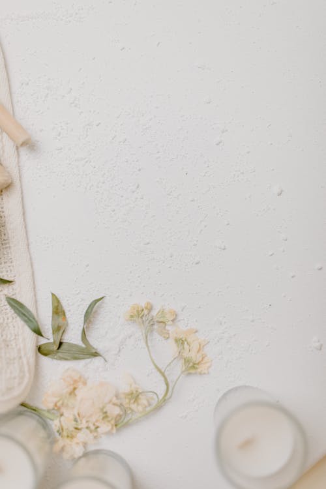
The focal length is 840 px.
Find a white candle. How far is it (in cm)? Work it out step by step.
Pixel: (257, 441)
Edges: (220, 452), (293, 429)
Span in pixels = sqrt((293 - 220)^2 + (452 - 429)^2) = 77 px
Real span: about 6.5 cm
Depth = focal length * real span / span in pixels = 840 * 6.5 / 77 = 70.9 cm
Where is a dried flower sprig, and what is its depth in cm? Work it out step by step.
Pixel: (111, 404)
Edges: (55, 431), (195, 330)
Span in pixels = sqrt((195 - 55)^2 + (431 - 330)^2) = 173 px
Real span: about 16.1 cm
Depth = focal length * real span / span in pixels = 840 * 16.1 / 173 = 78.2 cm
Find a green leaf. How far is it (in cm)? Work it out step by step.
Pixel: (66, 351)
Edges: (38, 349), (100, 355)
Span in pixels = sqrt((100 - 38)^2 + (355 - 349)^2) = 62 px
Real span: about 5.9 cm
Depth = focal length * real span / span in pixels = 840 * 5.9 / 62 = 79.9 cm
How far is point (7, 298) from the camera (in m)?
0.783
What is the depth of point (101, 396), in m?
0.773
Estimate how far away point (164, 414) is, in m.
0.798
